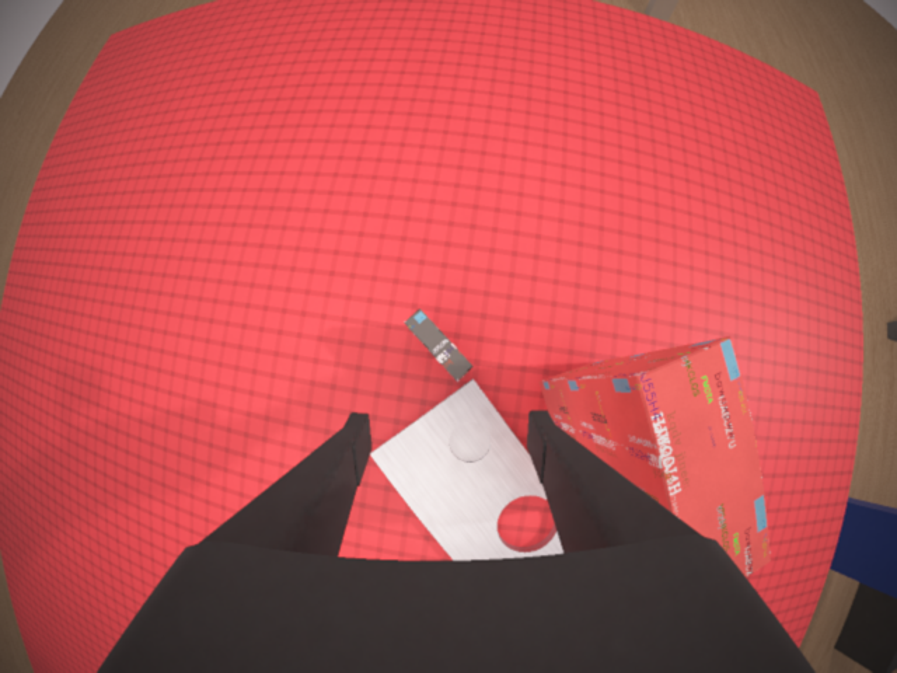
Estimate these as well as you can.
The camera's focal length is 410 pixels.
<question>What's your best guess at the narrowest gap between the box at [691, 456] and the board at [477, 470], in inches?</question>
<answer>0.2 in</answer>
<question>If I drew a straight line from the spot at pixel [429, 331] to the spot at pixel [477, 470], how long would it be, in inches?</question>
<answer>4.2 in</answer>
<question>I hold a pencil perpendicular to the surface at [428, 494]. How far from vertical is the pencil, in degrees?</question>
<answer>0°</answer>
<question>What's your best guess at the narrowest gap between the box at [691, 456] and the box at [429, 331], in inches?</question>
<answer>1.9 in</answer>
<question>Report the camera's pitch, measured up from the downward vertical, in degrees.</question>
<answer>7°</answer>
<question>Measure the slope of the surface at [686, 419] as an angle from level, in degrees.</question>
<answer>0°</answer>
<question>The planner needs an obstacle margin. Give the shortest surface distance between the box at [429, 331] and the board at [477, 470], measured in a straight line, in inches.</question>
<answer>0.2 in</answer>
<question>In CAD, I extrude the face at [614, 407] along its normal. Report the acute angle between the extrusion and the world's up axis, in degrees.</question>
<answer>90°</answer>
